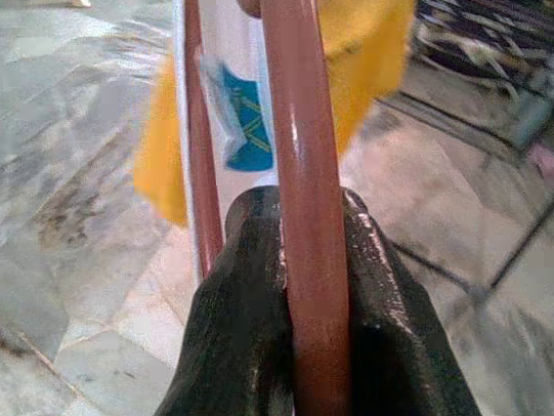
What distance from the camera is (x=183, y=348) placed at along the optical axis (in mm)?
58

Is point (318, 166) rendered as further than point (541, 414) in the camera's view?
No

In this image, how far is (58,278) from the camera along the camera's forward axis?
0.91 meters

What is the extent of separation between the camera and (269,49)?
0.07 meters

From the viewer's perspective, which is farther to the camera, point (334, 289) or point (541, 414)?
point (541, 414)

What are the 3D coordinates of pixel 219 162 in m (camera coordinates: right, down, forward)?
(-0.020, -0.016, 0.144)

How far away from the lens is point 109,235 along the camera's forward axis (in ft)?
3.28

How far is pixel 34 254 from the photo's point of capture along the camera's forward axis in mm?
934

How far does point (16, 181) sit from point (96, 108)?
1.179 ft

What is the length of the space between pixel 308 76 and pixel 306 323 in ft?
0.12

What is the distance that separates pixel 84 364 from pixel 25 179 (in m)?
0.53

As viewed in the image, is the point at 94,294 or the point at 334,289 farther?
the point at 94,294

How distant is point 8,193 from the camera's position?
103.1 cm

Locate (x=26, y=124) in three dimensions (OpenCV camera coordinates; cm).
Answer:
(-72.3, -24.0, 120.3)

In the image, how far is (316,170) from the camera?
60mm

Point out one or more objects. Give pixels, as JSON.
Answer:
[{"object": "pink hanger", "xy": [308, 160]}]

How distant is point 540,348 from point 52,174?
50.52 inches

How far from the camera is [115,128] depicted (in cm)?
125.2
